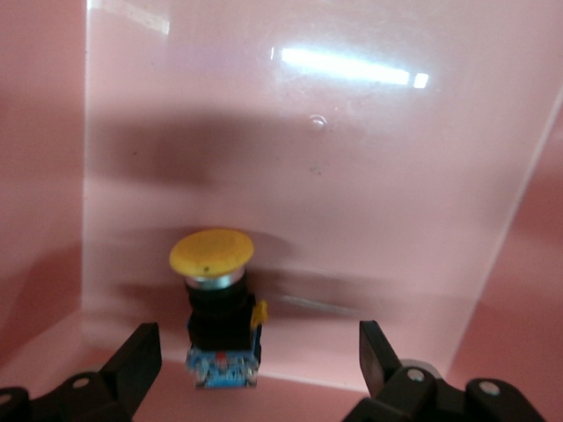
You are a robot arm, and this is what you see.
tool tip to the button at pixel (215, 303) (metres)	0.03
